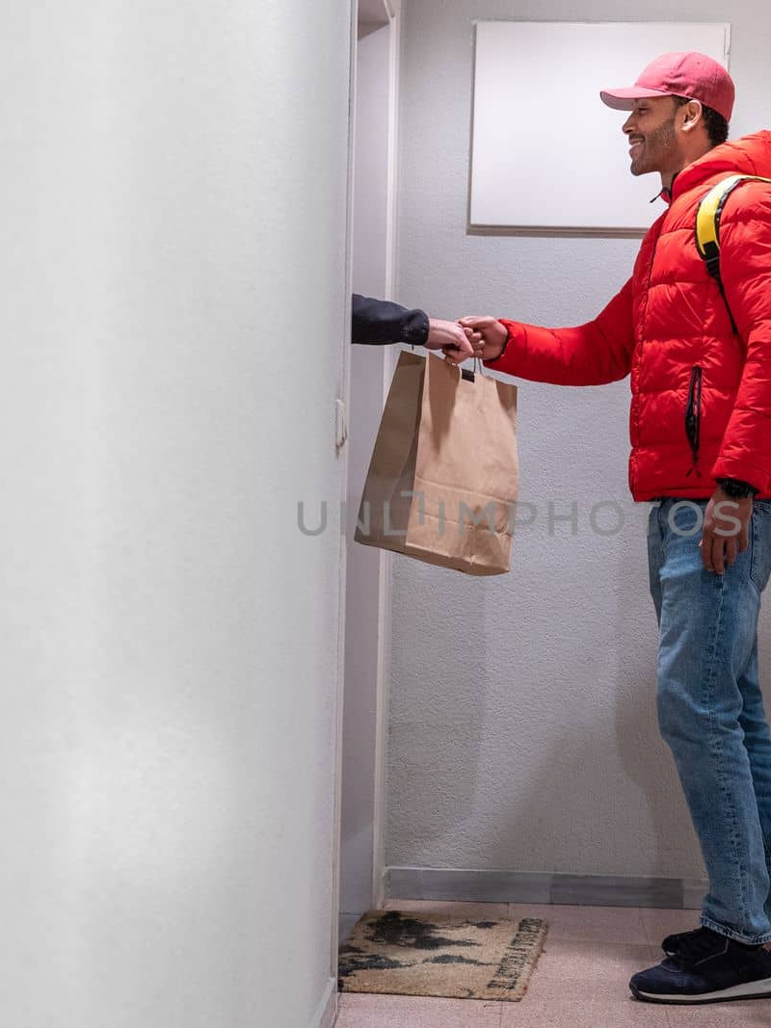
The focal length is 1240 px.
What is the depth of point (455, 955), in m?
2.312
